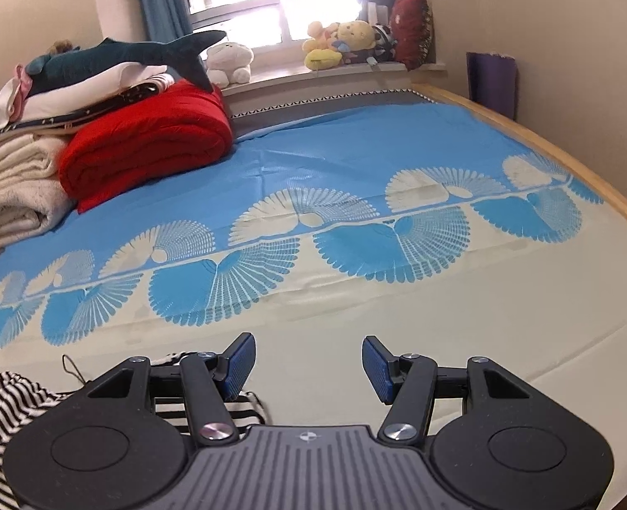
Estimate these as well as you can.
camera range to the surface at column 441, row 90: 1133 mm
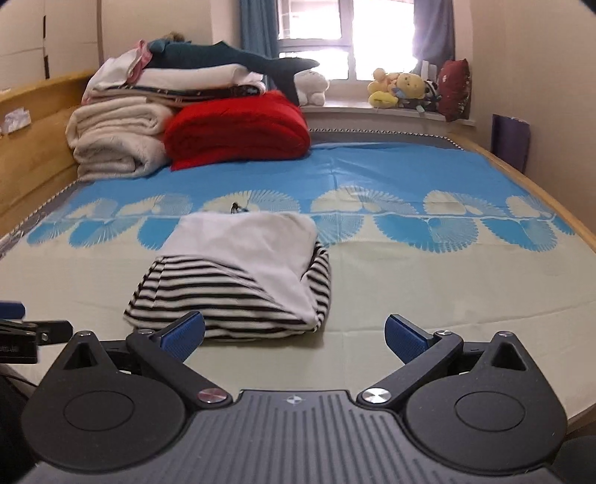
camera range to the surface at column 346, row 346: 360 mm
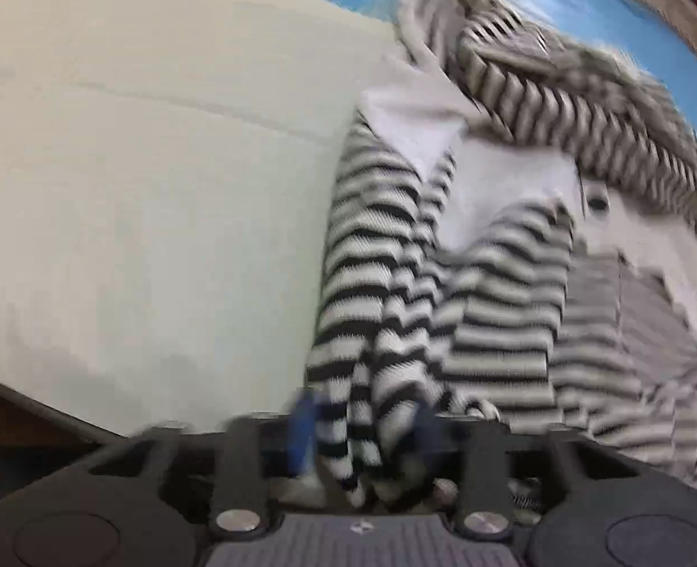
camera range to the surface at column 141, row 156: 237 mm
